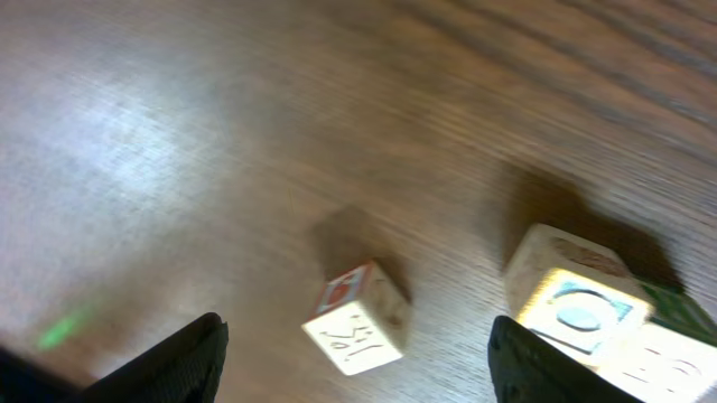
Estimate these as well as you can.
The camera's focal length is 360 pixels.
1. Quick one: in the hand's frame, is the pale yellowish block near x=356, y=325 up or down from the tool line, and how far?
Down: 26 mm
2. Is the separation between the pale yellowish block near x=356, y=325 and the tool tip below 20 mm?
No
